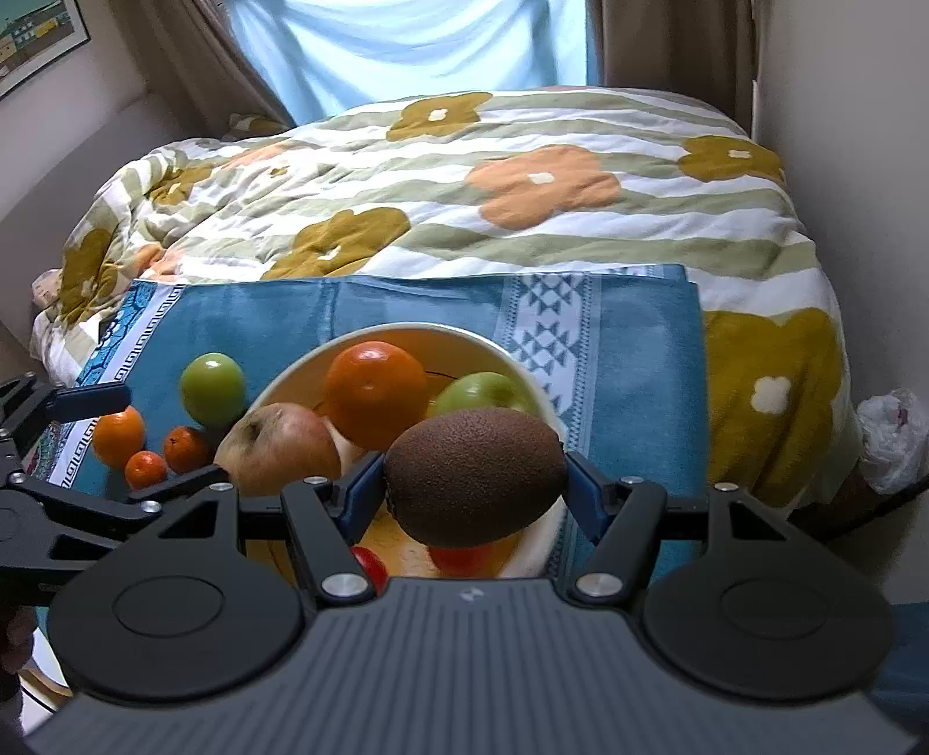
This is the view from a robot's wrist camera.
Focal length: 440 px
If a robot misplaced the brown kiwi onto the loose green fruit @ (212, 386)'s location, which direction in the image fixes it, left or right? right
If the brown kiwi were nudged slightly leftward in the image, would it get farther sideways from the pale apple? no
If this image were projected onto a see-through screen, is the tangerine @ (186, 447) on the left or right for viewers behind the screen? right
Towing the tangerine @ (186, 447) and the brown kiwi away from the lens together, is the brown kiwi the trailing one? yes
